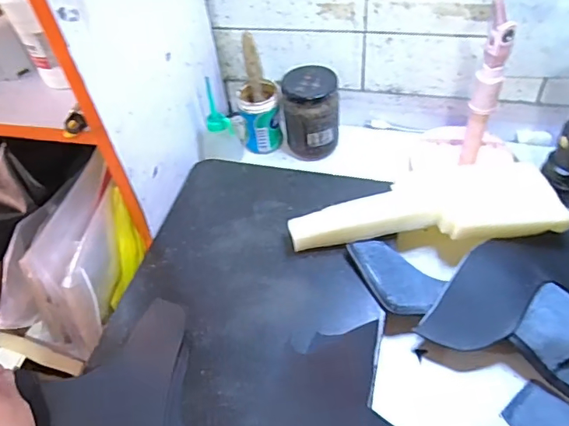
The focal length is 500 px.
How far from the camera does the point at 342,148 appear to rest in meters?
0.65

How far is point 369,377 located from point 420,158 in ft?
0.94

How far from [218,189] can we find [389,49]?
26.2 centimetres

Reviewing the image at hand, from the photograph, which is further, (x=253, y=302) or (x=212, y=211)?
(x=212, y=211)

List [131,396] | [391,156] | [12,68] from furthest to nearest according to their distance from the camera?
[391,156], [12,68], [131,396]

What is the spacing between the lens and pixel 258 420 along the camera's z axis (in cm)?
40.4

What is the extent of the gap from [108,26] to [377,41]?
0.32m

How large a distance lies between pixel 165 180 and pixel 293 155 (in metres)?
0.17

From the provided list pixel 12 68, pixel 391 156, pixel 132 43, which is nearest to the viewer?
pixel 132 43

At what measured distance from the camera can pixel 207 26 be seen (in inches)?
24.14

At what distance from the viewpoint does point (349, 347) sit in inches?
16.86

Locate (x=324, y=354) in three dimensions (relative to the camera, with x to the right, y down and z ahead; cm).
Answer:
(3.5, 12.2, 42.9)

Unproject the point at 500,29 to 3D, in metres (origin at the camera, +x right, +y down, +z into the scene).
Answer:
(0.181, -0.154, 0.427)

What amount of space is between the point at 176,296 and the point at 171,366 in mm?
81

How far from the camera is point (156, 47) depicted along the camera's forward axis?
50.2 centimetres

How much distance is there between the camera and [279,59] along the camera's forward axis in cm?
63.8

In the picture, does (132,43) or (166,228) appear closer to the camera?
(132,43)

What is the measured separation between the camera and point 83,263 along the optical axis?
468mm

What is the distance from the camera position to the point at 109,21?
0.42 meters

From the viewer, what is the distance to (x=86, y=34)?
39.4cm

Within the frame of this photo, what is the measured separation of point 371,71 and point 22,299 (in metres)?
0.48

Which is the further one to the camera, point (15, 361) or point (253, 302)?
point (15, 361)

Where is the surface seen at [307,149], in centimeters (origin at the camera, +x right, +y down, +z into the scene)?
(2.8, -7.8, 61.0)
